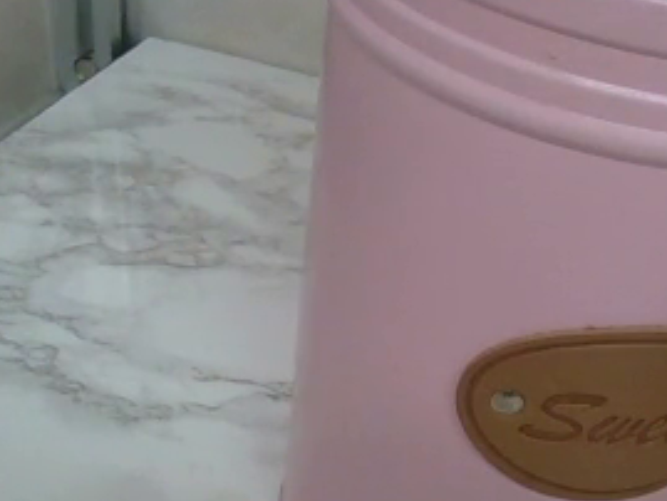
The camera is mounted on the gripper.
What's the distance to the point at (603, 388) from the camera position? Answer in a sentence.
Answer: Measured from the camera, the point at (603, 388) is 15.7cm away.
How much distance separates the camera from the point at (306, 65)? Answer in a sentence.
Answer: The camera sees the point at (306, 65) at a depth of 52.1cm.
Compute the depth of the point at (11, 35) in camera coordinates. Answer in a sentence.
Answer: The point at (11, 35) lies at roughly 47.2cm from the camera.
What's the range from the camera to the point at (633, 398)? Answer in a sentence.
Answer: From the lens, the point at (633, 398) is about 15.9cm away.
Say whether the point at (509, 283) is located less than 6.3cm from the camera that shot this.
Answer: No.
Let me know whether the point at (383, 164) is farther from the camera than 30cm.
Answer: No.
